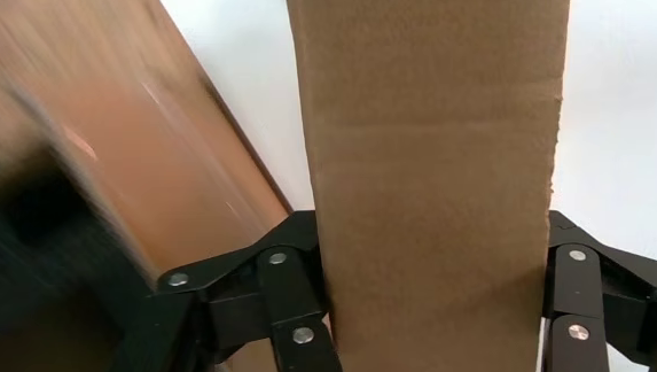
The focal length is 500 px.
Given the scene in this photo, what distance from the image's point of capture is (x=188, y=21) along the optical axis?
1.304ft

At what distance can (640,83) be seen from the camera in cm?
37.9

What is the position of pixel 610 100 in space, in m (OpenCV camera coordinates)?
(0.233, -0.071, 0.385)

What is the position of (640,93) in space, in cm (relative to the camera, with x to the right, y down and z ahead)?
(25.7, -7.6, 38.1)

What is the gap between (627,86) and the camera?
381 mm

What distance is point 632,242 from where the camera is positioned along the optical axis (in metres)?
0.413

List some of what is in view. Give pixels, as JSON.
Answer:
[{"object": "large box", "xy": [108, 129]}]

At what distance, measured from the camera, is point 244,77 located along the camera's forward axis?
16.03 inches

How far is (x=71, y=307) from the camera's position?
1.529 feet

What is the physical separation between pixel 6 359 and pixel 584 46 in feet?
1.800

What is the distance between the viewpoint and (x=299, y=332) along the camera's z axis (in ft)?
0.324

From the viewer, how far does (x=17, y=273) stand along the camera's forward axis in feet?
1.408

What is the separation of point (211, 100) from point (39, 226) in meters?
0.165

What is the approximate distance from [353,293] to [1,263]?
40.2cm

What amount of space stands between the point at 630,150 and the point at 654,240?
8.7 centimetres
